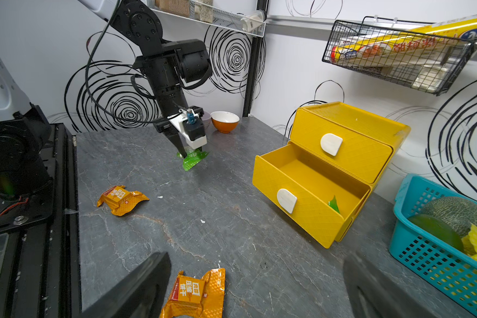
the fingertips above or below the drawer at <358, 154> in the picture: Below
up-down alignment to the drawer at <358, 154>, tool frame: Down: 5.4 cm
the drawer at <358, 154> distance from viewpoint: 32.5 cm
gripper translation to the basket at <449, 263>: Right: 33.1 cm, then down: 20.5 cm, then forward: 14.4 cm
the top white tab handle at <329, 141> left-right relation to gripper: Right
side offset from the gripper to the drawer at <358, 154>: Right: 18.0 cm
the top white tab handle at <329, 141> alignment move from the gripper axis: Right: 13.7 cm, then down: 4.4 cm
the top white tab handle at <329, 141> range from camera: 34.7 cm
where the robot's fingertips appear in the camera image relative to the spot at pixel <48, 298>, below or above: Above
